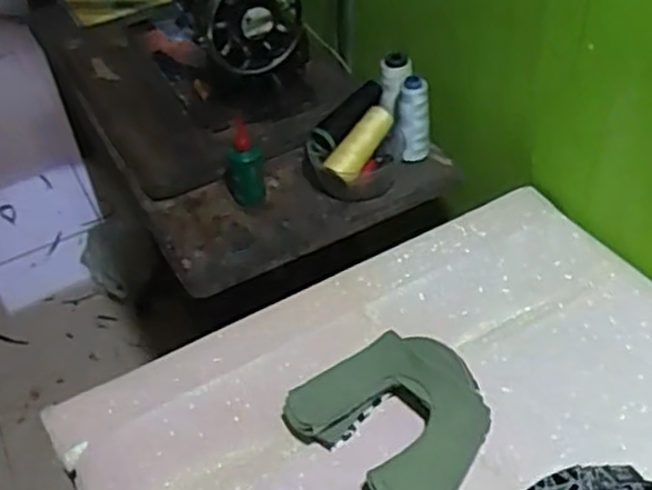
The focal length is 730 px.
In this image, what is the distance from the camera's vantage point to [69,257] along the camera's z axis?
192.4cm

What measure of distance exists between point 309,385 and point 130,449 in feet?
0.576

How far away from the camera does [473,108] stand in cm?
97.1

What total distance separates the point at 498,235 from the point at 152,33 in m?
0.691

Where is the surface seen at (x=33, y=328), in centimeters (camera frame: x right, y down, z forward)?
(-70.3, 20.0, 173.7)

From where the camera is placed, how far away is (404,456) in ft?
2.060

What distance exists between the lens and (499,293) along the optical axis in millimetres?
790

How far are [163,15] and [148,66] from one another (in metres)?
0.160

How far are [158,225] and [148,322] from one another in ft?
2.713

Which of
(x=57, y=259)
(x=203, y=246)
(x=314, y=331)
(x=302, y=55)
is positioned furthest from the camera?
(x=57, y=259)

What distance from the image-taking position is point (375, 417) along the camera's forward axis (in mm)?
690

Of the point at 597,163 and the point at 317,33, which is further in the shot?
the point at 317,33

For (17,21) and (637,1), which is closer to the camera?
(637,1)

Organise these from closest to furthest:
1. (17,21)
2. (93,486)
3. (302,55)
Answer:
(93,486) → (302,55) → (17,21)

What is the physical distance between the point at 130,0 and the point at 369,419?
91.2 cm

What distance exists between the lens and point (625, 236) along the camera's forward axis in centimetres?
81.7

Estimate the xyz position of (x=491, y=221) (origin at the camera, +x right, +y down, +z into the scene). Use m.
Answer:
(0.193, -0.027, 0.866)

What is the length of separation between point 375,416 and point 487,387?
11.5 centimetres

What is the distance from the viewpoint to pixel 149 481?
2.141 feet

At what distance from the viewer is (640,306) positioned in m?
0.765

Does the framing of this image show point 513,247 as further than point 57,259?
No

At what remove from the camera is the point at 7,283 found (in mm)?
1926

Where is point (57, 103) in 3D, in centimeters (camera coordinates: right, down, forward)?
(-87.7, -46.0, 235.6)
